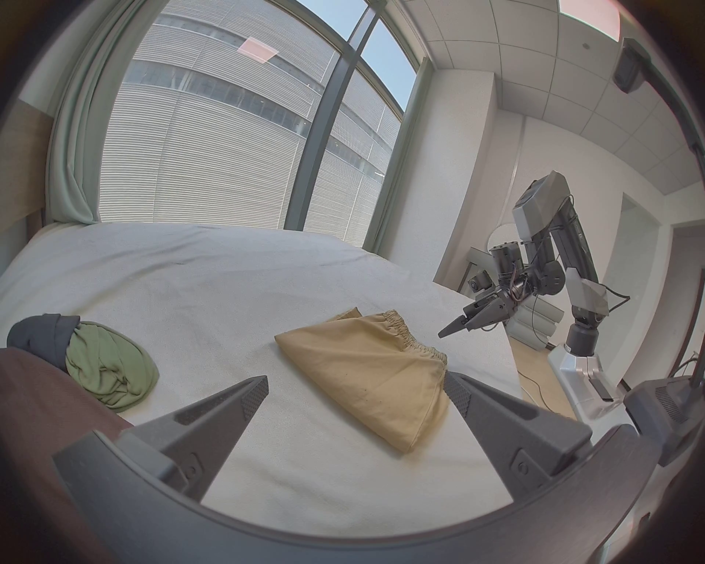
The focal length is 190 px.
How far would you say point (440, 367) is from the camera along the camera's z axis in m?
0.297

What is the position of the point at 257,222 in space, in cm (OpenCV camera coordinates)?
(-69.2, -44.3, 127.2)

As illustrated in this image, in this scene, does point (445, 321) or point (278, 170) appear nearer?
point (445, 321)

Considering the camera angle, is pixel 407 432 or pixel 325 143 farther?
pixel 325 143

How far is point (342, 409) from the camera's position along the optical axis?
0.721 ft

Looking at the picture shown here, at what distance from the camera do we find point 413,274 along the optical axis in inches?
45.42

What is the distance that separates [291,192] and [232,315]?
135.2cm

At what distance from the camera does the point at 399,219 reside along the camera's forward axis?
6.682ft

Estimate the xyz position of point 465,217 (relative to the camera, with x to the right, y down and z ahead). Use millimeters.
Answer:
(1379, -792, 2032)

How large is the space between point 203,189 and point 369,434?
1.335m

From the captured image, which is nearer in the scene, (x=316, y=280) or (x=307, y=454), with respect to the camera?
(x=307, y=454)

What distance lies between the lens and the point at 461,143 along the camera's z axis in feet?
5.099

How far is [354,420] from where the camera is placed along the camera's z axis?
0.209 m

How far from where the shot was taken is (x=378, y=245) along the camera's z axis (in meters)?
2.151

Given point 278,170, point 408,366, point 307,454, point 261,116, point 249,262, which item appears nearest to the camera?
point 307,454

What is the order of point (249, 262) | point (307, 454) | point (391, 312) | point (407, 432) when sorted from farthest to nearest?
point (249, 262) → point (391, 312) → point (407, 432) → point (307, 454)

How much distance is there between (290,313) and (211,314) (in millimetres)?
156

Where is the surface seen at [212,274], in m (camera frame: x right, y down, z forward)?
(-0.358, -0.022, 0.418)

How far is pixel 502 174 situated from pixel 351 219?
2129 mm

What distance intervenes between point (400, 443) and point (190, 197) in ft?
4.432

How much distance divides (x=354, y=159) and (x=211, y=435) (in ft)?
6.472

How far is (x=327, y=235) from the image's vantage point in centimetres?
162.7

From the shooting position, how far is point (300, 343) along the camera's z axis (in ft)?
0.884
